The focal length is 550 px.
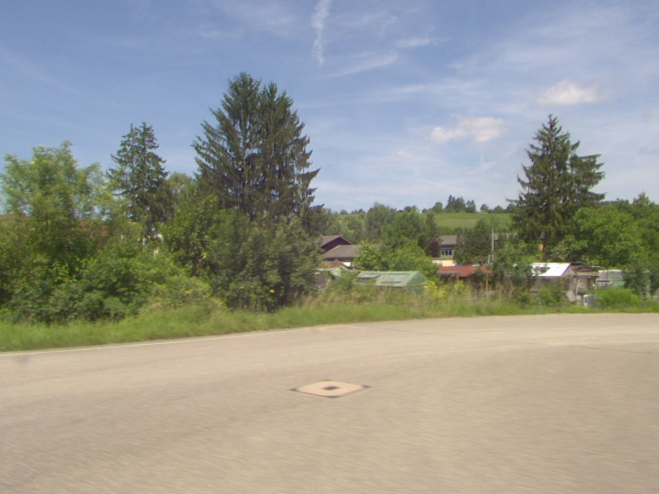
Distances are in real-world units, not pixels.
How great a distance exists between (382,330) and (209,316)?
4.69m

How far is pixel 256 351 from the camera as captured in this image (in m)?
10.5

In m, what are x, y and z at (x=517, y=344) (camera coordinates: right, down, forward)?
(3.97, 1.99, 11.80)

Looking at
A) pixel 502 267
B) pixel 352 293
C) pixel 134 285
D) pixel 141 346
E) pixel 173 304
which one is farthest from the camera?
pixel 502 267

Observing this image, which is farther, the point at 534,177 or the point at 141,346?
the point at 534,177

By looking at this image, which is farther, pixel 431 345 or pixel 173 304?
pixel 173 304

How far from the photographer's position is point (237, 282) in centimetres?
1692

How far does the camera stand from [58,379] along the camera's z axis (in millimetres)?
7535

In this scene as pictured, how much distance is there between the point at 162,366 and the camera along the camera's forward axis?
8.73 meters

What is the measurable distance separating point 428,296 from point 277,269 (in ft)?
18.7

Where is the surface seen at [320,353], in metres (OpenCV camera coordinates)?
(-0.18, 1.94, 10.35)

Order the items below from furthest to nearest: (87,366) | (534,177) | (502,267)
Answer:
1. (534,177)
2. (502,267)
3. (87,366)

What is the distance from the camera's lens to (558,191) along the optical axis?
225ft

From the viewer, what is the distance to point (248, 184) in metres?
57.9

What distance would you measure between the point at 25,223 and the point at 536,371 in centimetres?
1697

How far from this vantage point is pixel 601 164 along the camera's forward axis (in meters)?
66.8

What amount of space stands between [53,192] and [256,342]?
29.3ft

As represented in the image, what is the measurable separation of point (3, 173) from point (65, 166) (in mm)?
1827

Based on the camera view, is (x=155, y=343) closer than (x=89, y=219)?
Yes

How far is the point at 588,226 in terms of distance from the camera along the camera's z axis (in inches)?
2354

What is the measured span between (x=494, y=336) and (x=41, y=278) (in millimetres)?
12666

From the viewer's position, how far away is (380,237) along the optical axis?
93.6 feet

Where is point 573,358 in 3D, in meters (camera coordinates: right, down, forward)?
(4.27, 1.89, 9.79)
